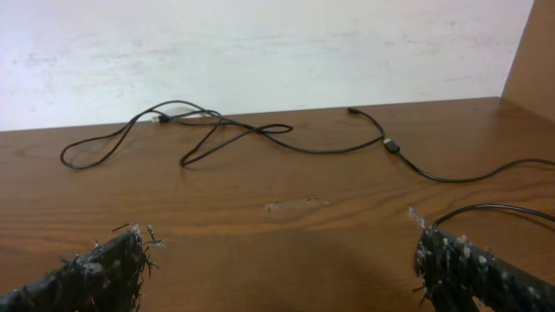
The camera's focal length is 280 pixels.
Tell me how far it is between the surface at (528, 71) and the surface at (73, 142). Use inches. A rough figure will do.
Around 36in, point to point.

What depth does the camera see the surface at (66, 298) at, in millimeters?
64mm or so.

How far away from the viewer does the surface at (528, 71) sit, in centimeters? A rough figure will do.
Looks like 56cm.

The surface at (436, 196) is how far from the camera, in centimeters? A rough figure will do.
About 36cm.

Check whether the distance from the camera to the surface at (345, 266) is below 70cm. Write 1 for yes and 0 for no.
1

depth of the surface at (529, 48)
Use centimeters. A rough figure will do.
Depth: 56cm.

